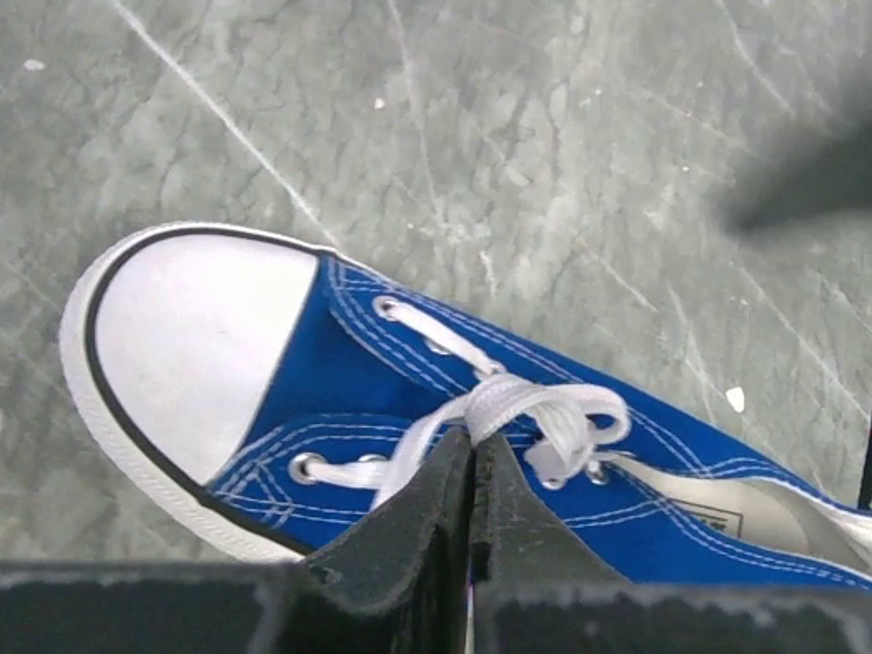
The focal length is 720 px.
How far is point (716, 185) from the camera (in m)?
0.32
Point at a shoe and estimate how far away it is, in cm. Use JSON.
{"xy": [272, 373], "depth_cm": 18.6}
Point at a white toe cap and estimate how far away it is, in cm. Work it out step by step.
Location: (198, 307)
Edges: (140, 430), (228, 233)
Apparent size = √((228 − 140)² + (430 − 233)²) = 216 px
Physical size ≈ 5.7 cm
Distance from the camera = focal length × physical size / apparent size = 720 × 5.7 / 216 = 19.0 cm
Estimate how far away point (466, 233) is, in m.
0.27
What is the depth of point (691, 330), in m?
0.29
